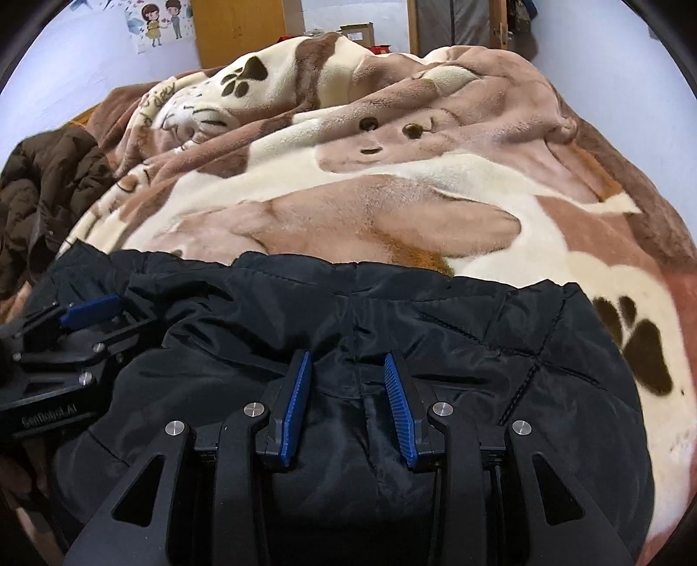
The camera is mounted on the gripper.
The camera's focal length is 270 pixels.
**From where this photo was taken, how far away is point column 461, row 223? Answer in a sentence.**
From where the picture was taken, point column 461, row 223 is about 221 mm away.

**From where this photo was taken, how far away is the plush fleece blanket at column 392, row 173? Answer in a sentence.**
From where the picture was taken, the plush fleece blanket at column 392, row 173 is about 253 mm away.

**From where this photo was taken, how far away is point column 217, row 388? Answer in a sentence.**
From where the picture was taken, point column 217, row 388 is about 111 mm away.

**From where this photo was taken, how far away is point column 219, row 177? Answer in a sentence.**
From where the picture was taken, point column 219, row 177 is about 360 mm away.

**From where this photo was taken, how far away is point column 563, row 300? Answer in a sentence.**
From where the picture was taken, point column 563, row 300 is about 121 mm away.

**From where this photo was taken, how far away is point column 251, row 408? Answer in a sentence.**
From where the picture was taken, point column 251, row 408 is about 76 mm away.

